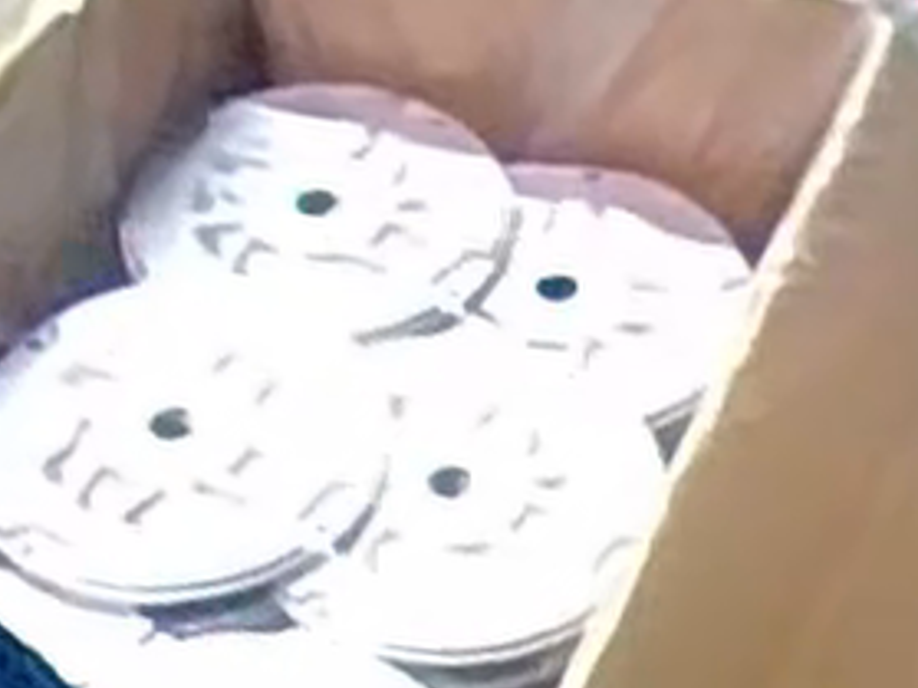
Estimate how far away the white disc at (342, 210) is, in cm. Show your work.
Edges: (149, 165), (506, 259)
Real size: about 13.7 cm
Size in the image = sqrt((506 - 149)^2 + (259 - 165)^2) = 369 px
Focal length: about 2610 px
Distance from the camera = focal length * real size / size in the image = 2610 * 13.7 / 369 = 96.9 cm
